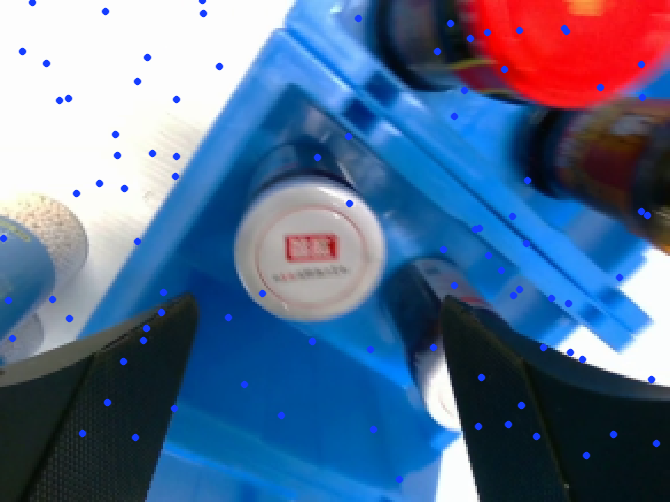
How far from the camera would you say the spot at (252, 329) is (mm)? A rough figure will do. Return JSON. {"estimate_mm": 251}
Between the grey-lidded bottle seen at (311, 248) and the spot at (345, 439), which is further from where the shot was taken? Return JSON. {"estimate": "spot at (345, 439)"}
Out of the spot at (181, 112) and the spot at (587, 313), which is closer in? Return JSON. {"estimate": "spot at (587, 313)"}
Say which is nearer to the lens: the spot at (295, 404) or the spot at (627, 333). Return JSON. {"estimate": "spot at (627, 333)"}
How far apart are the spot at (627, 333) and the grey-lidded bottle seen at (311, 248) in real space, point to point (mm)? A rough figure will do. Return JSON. {"estimate_mm": 152}
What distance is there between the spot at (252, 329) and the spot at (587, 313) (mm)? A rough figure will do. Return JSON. {"estimate_mm": 179}
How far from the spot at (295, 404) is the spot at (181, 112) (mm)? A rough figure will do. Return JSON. {"estimate_mm": 174}
